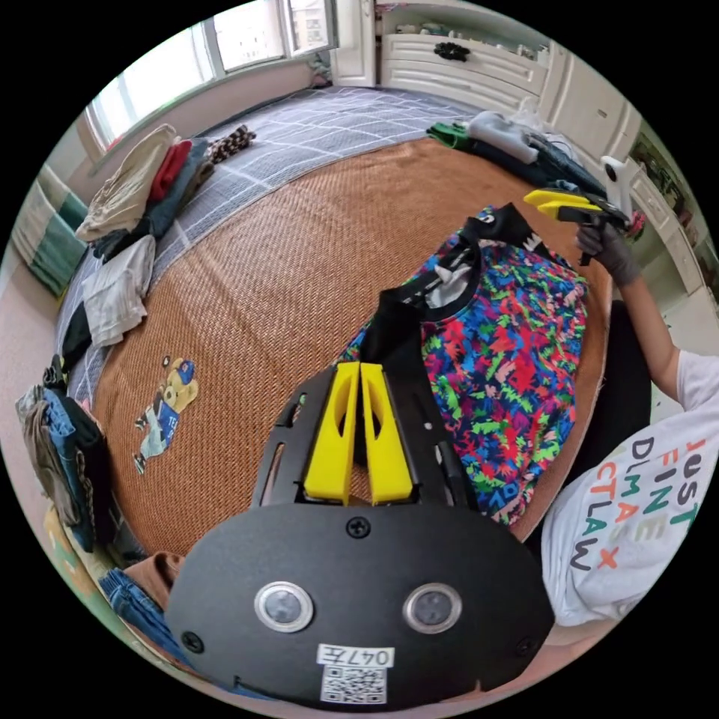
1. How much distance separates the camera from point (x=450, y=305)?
12.5 inches
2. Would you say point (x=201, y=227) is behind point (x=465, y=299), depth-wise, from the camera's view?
Yep
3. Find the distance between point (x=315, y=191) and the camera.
17.4 inches
